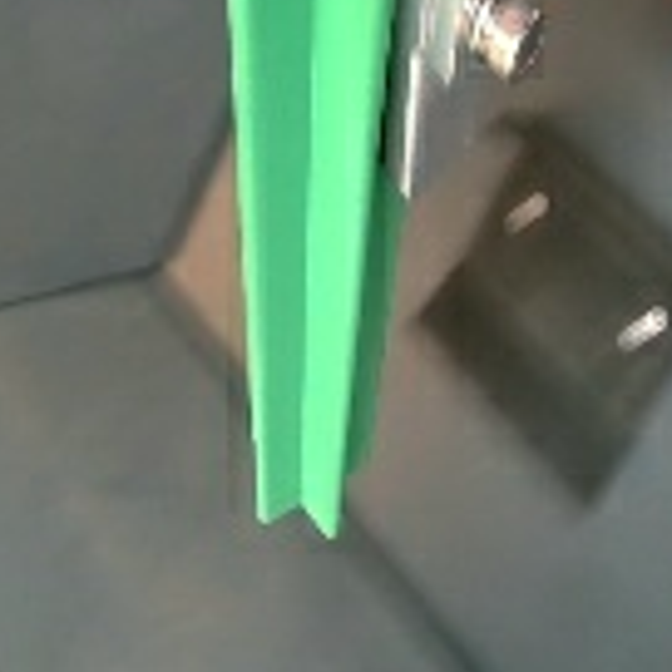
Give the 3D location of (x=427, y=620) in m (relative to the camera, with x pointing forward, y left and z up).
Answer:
(0.487, -0.056, -0.130)

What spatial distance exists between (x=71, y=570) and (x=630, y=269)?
0.354 meters

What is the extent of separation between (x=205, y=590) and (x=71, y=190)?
21.6 cm

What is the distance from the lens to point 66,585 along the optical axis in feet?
1.587

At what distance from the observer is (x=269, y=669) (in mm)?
471

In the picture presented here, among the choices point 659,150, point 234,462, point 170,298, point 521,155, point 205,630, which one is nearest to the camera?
point 659,150

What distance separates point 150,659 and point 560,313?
11.12 inches

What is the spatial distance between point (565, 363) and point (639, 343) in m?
0.039

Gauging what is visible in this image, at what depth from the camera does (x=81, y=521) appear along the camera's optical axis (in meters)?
0.497

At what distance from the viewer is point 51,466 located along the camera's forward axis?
1.668ft

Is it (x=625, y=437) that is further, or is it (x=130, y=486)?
(x=130, y=486)

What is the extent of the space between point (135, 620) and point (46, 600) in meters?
0.056

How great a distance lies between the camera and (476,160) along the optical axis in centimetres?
43.7

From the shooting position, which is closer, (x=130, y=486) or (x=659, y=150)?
(x=659, y=150)

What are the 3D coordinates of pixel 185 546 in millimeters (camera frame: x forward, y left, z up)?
(493, 94, -98)

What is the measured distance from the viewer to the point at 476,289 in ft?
1.438

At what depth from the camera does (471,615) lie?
475 millimetres

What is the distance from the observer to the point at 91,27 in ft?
1.538

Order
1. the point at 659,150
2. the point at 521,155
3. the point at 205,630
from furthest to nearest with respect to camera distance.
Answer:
the point at 205,630
the point at 521,155
the point at 659,150

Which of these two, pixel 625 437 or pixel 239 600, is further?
pixel 239 600

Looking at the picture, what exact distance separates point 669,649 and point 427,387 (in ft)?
0.545

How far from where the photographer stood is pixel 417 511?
0.484 meters

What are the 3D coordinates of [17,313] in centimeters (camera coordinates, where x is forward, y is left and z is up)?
(54.7, 22.7, 1.2)
